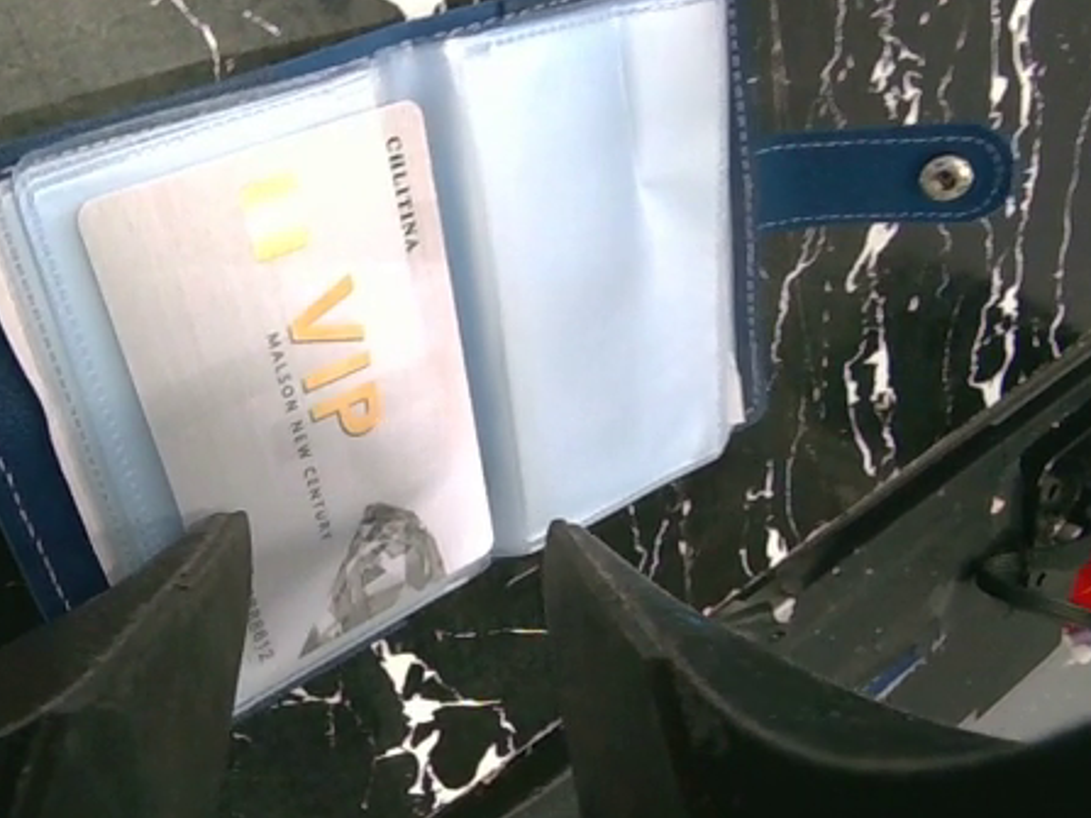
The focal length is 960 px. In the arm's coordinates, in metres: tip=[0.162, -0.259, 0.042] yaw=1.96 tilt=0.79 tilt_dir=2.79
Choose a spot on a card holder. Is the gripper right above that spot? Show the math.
Card holder: pixel (584, 101)
Going straight down, the gripper lands at: (348, 512)
Error right in the image ≈ 0.048 m
Error up in the image ≈ 0.066 m
Image right, in the arm's axes = (cos(yaw), sin(yaw)) = (cos(1.96), sin(1.96)) = (-0.379, 0.925)
Image up, in the arm's axes = (-sin(yaw), cos(yaw)) = (-0.925, -0.379)
Move = error right × image right + error up × image up = 0.048 × (-0.379, 0.925) + 0.066 × (-0.925, -0.379) = (-0.079, 0.019) m
New position = tip + move = (0.162, -0.259) + (-0.079, 0.019) = (0.083, -0.240) m
Length of the move = √((-0.079)² + 0.019²) = 0.081 m
Lined up (within 0.02 m)? 0.081 ≥ 0.02, so no
